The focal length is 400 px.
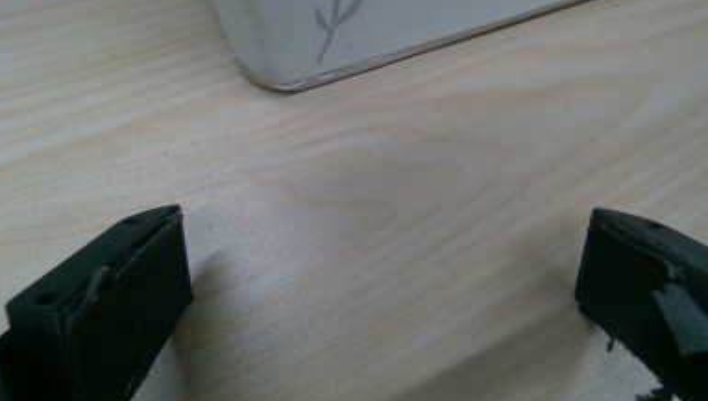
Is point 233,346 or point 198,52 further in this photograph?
point 198,52

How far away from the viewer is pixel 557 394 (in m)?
0.083

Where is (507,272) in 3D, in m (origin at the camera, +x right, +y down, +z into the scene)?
(0.036, 0.017, 0.094)

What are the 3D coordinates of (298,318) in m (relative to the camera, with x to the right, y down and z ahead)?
(-0.012, 0.026, 0.088)

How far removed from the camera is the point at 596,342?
8.7cm

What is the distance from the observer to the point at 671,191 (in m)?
0.105

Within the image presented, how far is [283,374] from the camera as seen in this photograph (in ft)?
0.272

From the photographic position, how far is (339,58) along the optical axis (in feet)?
0.352

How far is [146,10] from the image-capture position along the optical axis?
0.128 meters

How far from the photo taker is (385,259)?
0.094m

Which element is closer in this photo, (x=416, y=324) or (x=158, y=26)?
(x=416, y=324)

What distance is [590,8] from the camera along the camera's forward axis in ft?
0.442

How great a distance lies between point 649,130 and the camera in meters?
0.114

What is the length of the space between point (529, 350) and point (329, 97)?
0.266ft

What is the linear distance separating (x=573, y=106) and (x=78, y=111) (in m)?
0.140

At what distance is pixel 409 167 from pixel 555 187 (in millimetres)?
38

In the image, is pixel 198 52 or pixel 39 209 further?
pixel 198 52

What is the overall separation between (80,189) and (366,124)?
2.97 inches

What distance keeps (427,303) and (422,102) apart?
0.057 metres

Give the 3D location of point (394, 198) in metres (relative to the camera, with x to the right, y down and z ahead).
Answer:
(0.010, 0.000, 0.101)

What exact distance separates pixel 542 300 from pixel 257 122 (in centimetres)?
8.4
